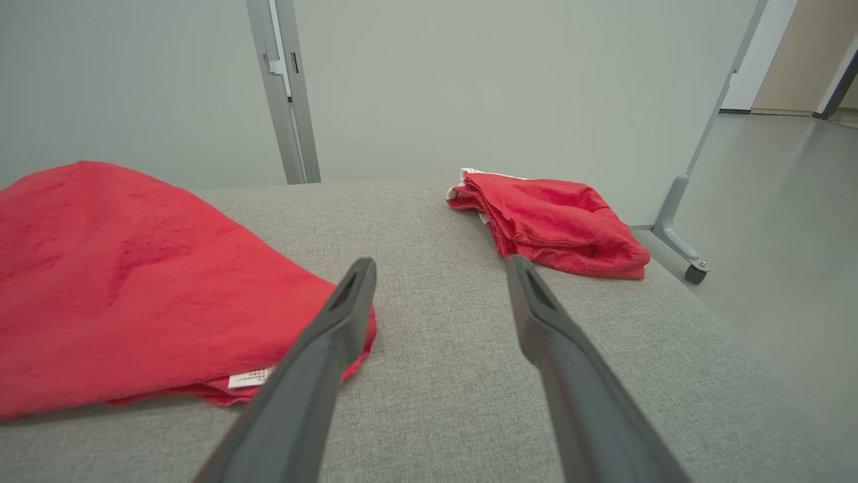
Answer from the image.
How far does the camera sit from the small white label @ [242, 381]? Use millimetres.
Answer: 180 millimetres.
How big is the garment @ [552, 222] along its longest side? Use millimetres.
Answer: 195 millimetres.
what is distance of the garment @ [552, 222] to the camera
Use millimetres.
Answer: 301 millimetres.
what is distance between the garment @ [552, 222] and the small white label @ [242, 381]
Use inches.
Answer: 10.4 inches.
